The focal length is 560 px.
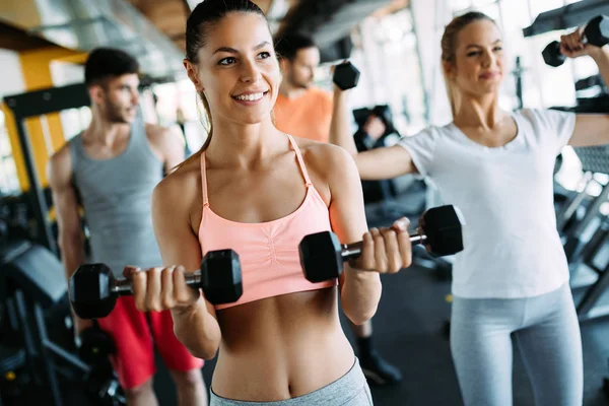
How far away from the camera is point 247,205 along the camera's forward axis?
110cm

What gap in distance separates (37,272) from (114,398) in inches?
30.4

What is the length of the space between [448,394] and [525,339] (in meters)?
1.26

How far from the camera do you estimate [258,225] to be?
3.48 feet

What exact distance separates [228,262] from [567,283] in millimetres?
1022

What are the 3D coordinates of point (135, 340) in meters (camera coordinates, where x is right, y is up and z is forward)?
(-0.60, -0.49, 1.98)

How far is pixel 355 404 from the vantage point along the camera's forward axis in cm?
109

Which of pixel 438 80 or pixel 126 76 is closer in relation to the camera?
pixel 126 76

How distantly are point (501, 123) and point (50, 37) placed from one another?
5.54 meters

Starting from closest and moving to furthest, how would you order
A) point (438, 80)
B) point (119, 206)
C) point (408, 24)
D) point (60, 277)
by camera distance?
point (119, 206) → point (60, 277) → point (438, 80) → point (408, 24)

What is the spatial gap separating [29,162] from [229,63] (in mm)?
2808

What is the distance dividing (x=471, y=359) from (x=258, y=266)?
694mm

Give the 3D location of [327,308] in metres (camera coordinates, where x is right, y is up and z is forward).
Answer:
(0.05, -0.21, 1.12)

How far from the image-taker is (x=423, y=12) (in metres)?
7.22

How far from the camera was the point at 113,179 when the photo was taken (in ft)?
6.61

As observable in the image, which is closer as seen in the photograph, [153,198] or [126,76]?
[153,198]

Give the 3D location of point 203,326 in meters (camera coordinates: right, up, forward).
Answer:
(-0.19, -0.23, 1.04)

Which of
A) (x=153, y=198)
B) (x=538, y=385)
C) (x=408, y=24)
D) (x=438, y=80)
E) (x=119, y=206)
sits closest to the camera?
(x=153, y=198)

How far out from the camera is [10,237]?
483 centimetres

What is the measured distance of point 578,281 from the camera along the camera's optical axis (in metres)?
3.57

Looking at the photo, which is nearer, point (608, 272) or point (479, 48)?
point (479, 48)

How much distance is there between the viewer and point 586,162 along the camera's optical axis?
9.79 ft

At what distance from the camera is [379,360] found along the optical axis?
278 centimetres
